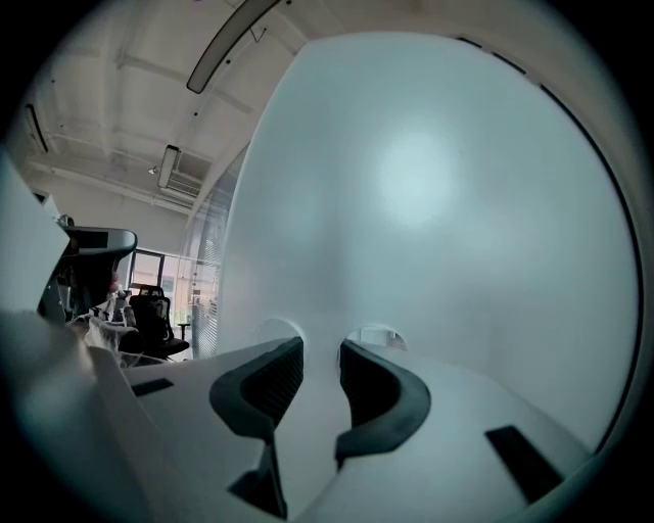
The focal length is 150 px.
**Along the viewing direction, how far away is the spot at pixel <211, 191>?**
1.72 m

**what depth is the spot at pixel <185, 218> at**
2.95 m

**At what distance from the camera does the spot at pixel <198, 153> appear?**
2.21 m

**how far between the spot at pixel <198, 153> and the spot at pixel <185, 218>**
1.60 m

